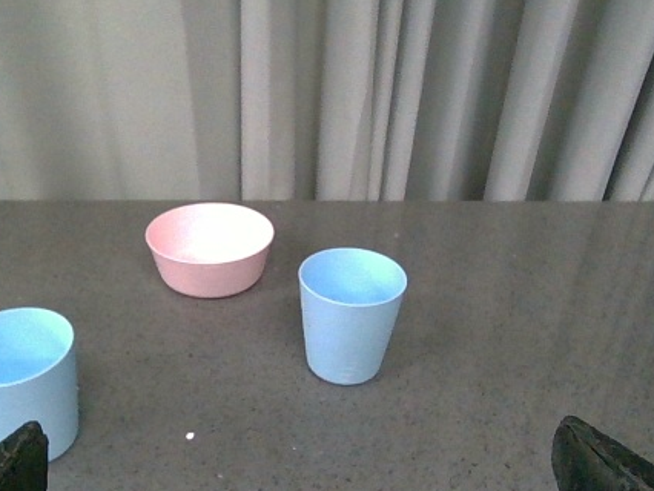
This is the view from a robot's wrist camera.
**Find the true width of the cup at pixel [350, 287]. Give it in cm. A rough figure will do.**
It measures about 7 centimetres.

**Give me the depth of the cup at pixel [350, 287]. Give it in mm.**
479 millimetres from the camera.

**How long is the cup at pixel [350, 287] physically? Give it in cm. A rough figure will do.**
close to 10 centimetres

